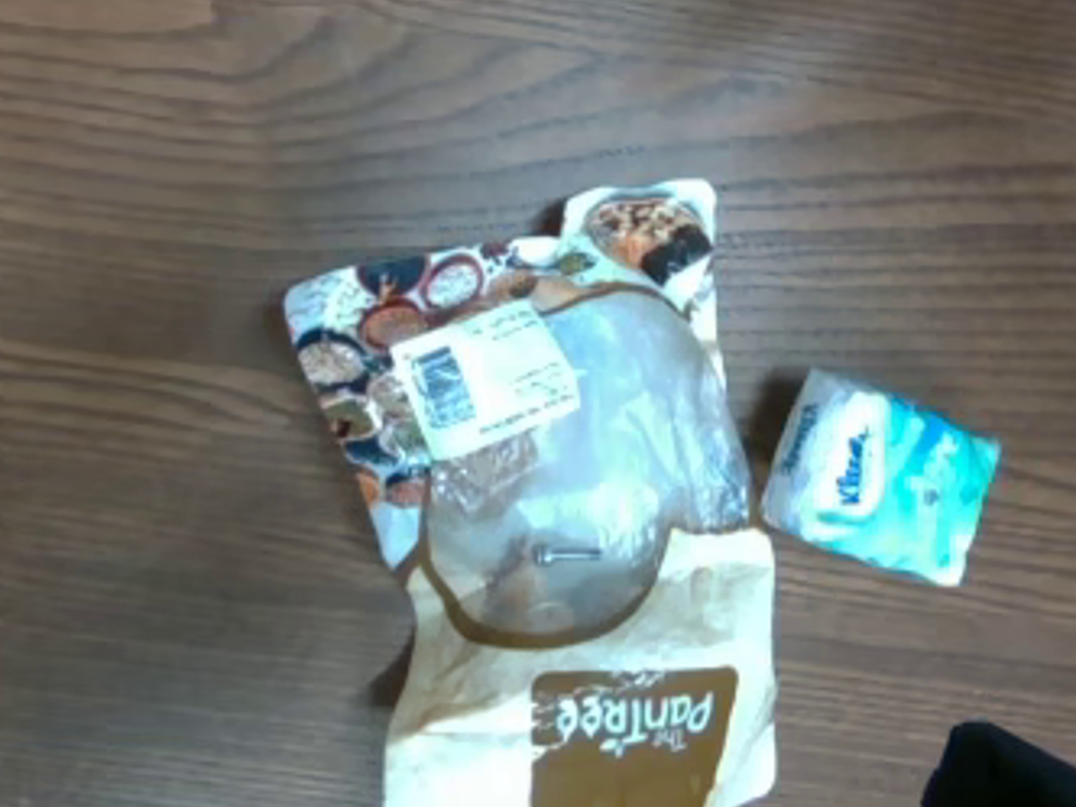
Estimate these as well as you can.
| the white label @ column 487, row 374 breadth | 4.7 centimetres |
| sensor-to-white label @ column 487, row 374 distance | 31.7 centimetres |
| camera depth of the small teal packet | 33.3 centimetres |
